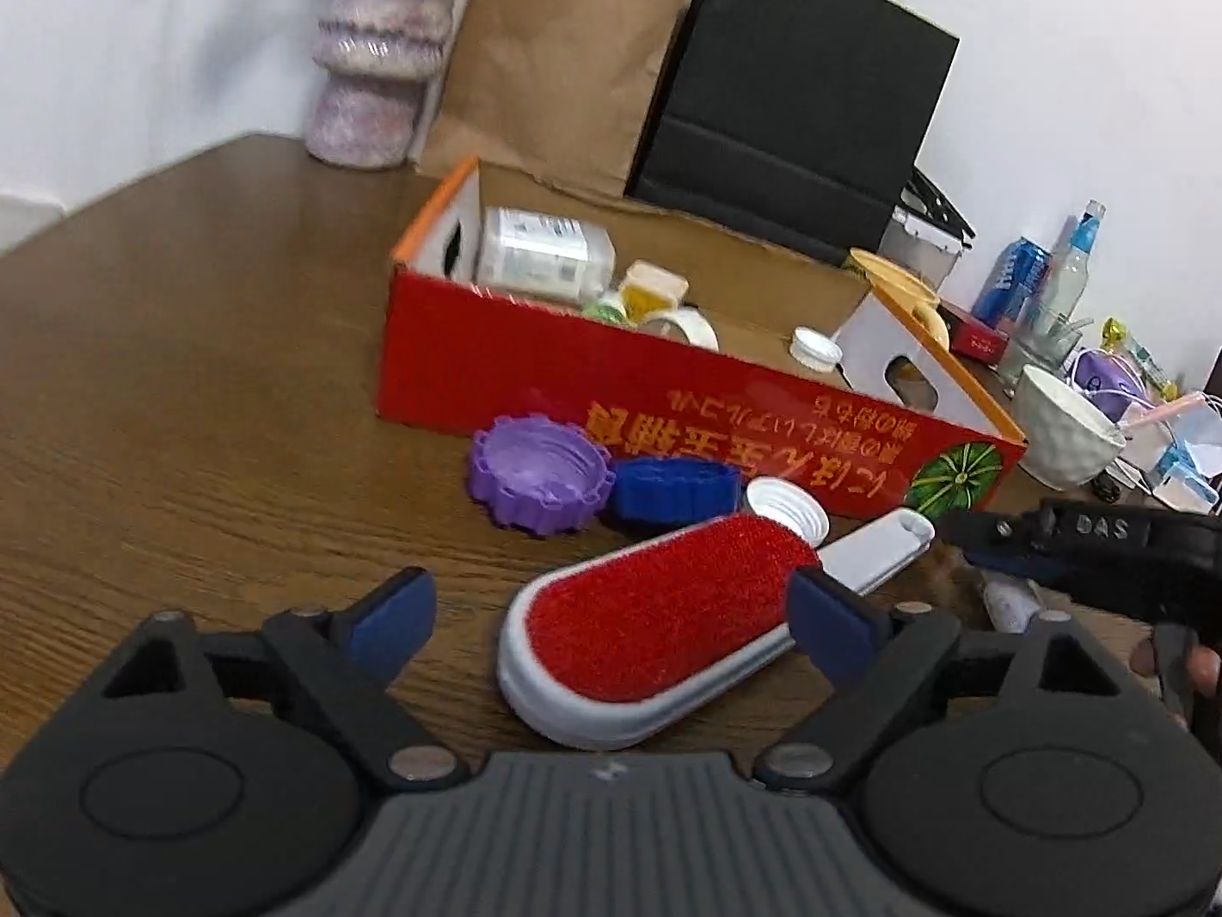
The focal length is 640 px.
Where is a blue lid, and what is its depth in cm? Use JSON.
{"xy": [657, 489], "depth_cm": 24.0}
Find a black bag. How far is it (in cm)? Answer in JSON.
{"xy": [795, 94], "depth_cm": 53.1}
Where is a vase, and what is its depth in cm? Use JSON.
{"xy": [389, 15], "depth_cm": 46.8}
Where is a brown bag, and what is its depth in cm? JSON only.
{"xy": [561, 43], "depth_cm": 54.2}
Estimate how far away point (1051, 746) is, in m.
0.052
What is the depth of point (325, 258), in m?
0.379
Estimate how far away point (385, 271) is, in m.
0.390
